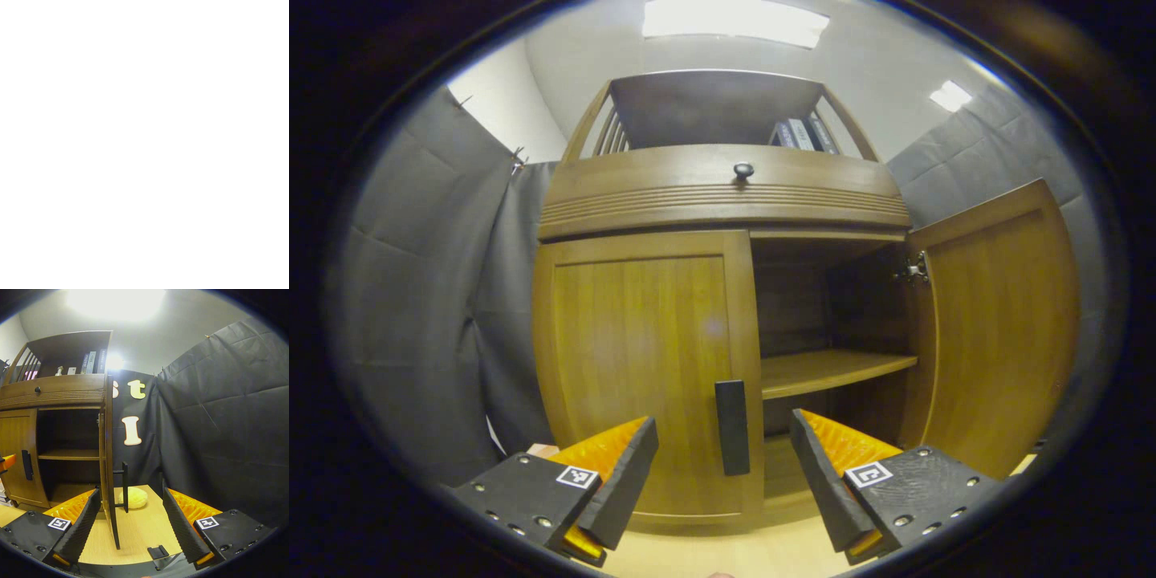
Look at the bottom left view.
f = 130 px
The light wooden table @ (138,530) is at a depth of 440 mm.
Comparing how far the spot at (98,378) and the spot at (140,472) are from the camera, the nearer is the spot at (98,378).
The spot at (154,497) appears at a camera distance of 775 mm.
As far as I can tell, the spot at (140,361) is 1476 mm from the camera.
The spot at (133,468) and the spot at (68,456) differ in depth, and the closer of them is the spot at (68,456).
The range from the camera to the spot at (117,420) is 1253 mm.
A straight line from the light wooden table @ (138,530) to the spot at (98,378) would be 780 mm long.
